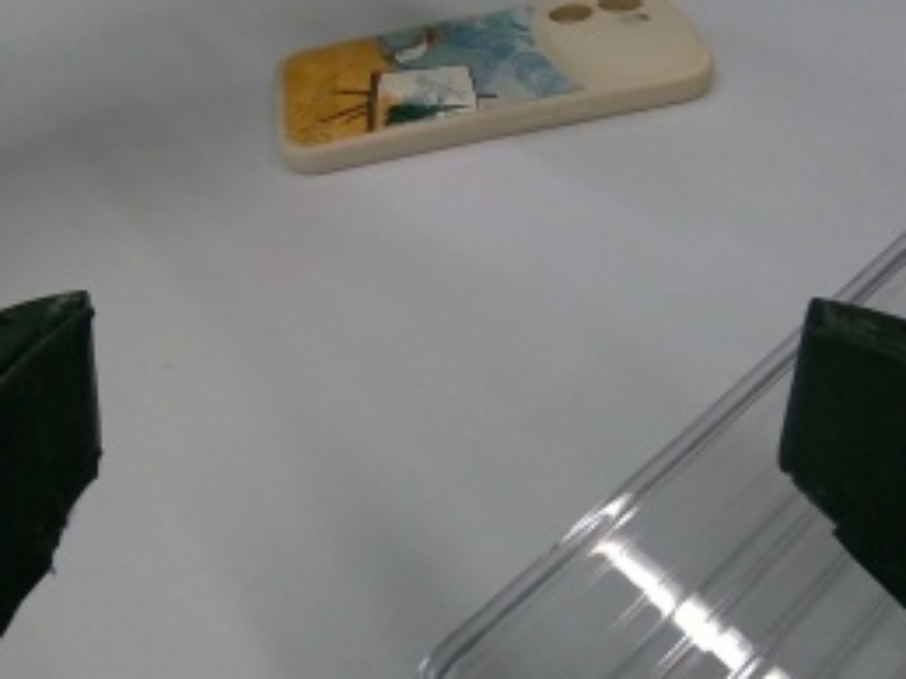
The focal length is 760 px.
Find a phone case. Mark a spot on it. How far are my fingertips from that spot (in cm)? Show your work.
Where the fingertips would meet: at (423, 309), depth ~ 11.2 cm
Phone case: at (592, 54), depth ~ 29.2 cm
Ahead = object depth - fingertip depth = 29.2 - 11.2 = 18.0 cm
Right of the fingertips ~ 8.0 cm
Down from the fingertips ~ -8.8 cm
Total distance = sqrt(ahead**2 + right**2 + down**2) = sqrt(18.0**2 + 8.0**2 + (-8.8)**2) = 21.6 cm
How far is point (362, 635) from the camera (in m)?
0.169
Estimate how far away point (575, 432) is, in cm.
19.3
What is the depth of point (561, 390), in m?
0.202
